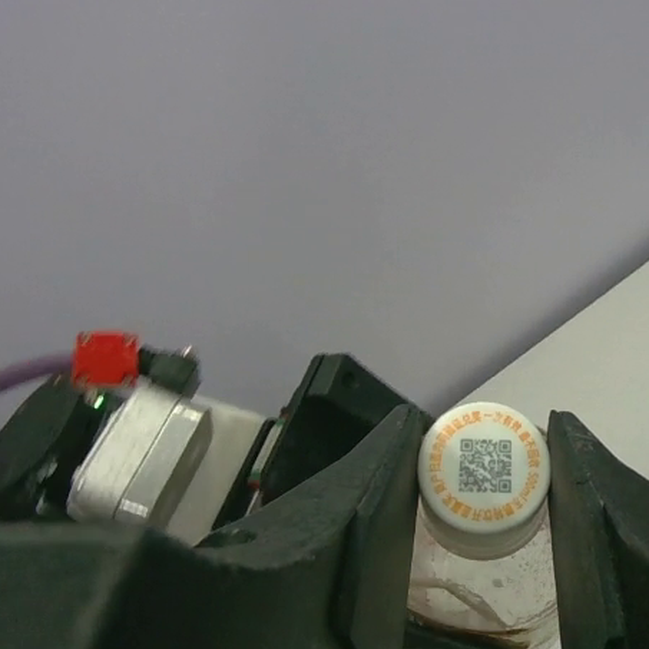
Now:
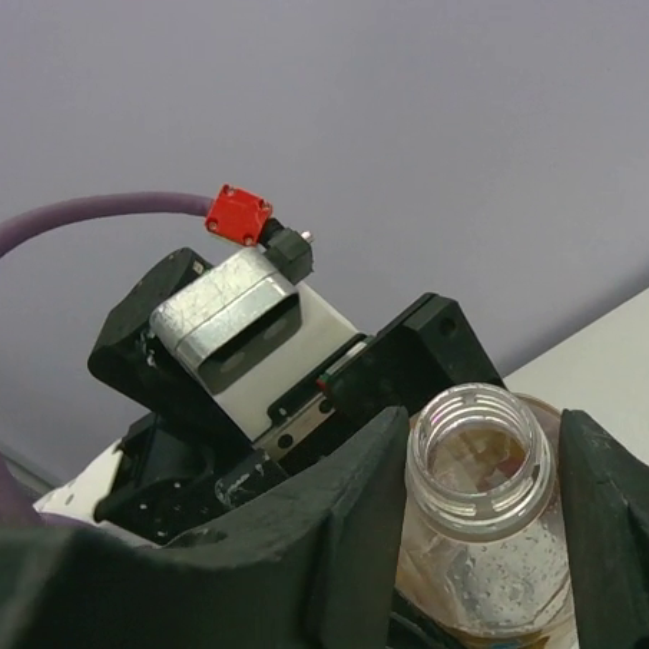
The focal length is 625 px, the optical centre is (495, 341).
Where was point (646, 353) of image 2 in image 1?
[566, 392]
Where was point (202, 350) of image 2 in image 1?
moved
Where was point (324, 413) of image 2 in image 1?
hidden
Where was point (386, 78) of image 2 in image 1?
[296, 147]
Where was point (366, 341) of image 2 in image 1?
moved
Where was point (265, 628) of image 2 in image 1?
on the gripper
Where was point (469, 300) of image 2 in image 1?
[390, 353]
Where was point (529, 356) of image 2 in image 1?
[453, 399]
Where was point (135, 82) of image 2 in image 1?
[24, 165]
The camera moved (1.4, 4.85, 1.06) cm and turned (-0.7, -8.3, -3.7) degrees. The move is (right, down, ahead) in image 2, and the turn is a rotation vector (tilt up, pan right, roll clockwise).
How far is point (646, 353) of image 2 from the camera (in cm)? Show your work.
In image 1: (566, 392)
Lens distortion: small
Corrected for the turn = (566, 392) rotated by (0.7, 8.3, 3.7) degrees = (656, 393)
Disparity in y = 393 - 353 = 40 px
Pixels from centre = 393 - 341 = 52 px
Depth = (focal length * move down - pixels from centre * move ahead) / disparity = (625 * 4.85 - 52 * 1.06) / 40 = (3031.25 - 55.12) / 40 = 2976.13 / 40 = 74.4 cm
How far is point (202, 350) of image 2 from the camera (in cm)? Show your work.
In image 1: it moved, so can't triangulate
Depth by eye ~ 20.1 cm
